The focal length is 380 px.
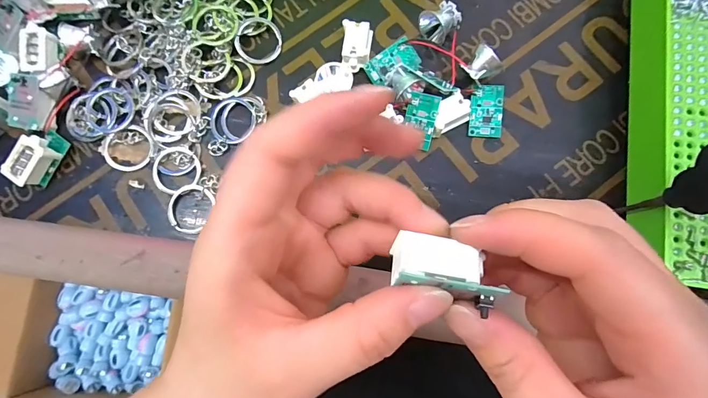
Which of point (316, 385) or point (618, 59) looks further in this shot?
point (618, 59)

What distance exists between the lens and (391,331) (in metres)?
0.11

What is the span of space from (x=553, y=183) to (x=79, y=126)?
0.983 ft

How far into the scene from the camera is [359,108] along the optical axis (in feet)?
0.37

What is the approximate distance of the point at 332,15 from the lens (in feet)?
0.85

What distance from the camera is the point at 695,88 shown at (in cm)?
22.7

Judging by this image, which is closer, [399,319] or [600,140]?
[399,319]

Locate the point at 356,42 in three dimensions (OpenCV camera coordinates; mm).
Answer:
(2, -98, 238)

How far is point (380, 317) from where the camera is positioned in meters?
0.11

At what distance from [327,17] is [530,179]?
0.555 ft

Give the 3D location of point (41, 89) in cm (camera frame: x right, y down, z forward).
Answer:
(-18.9, -6.7, 23.1)

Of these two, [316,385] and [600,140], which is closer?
[316,385]

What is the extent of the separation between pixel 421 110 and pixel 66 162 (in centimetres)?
22.5

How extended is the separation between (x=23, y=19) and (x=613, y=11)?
37.7 cm

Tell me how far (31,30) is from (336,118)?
248 mm

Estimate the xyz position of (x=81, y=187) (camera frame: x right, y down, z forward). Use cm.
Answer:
(-17.2, -0.7, 24.1)

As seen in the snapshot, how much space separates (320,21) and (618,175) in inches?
8.35

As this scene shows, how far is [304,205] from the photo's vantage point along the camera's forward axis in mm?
146

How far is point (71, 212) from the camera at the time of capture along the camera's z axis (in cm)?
23.8

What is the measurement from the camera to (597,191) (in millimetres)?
232

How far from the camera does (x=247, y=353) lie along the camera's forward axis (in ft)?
0.39
